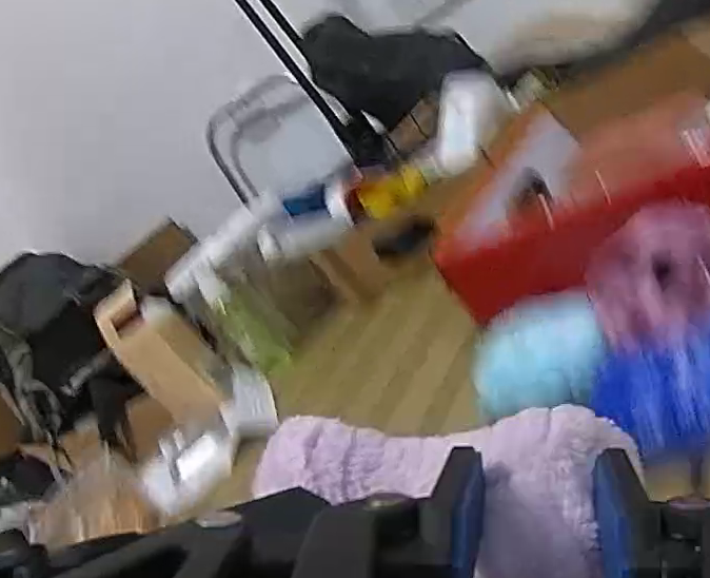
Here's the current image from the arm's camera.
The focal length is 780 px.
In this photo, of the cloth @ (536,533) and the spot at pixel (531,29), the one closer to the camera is the cloth @ (536,533).
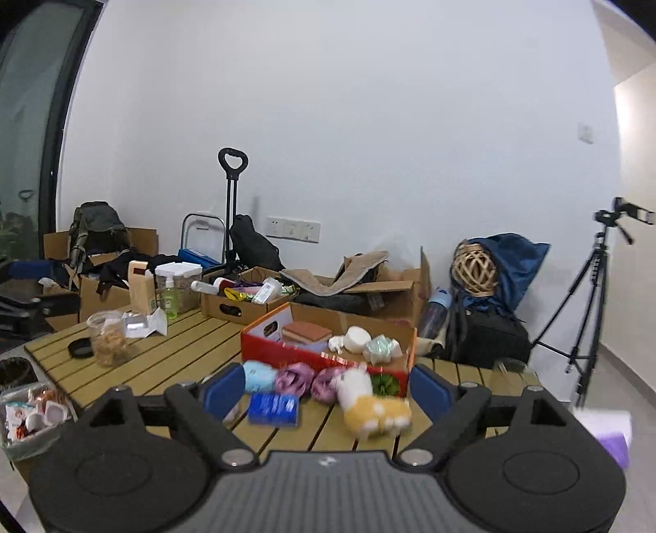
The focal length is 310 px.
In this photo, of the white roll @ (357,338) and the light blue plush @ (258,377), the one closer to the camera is the light blue plush.
